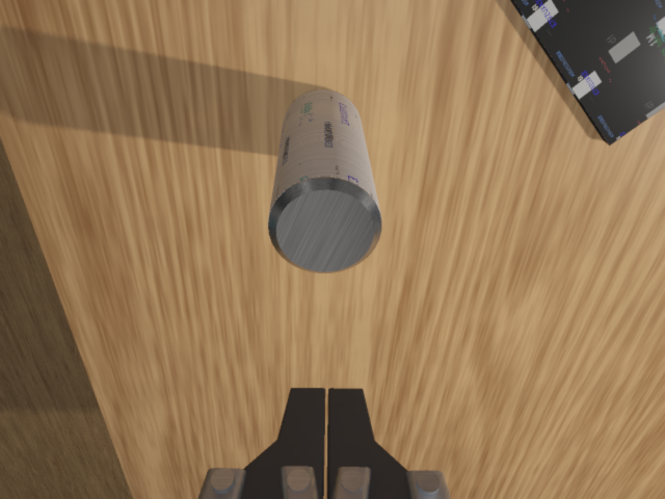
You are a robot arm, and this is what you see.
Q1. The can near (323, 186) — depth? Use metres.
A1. 0.21 m

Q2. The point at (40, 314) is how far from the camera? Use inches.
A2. 52 in

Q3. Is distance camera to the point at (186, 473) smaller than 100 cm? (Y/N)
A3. Y

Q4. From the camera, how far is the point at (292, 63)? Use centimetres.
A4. 31 cm

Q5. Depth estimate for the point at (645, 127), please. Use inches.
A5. 13 in

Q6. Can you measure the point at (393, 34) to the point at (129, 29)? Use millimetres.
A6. 161 mm

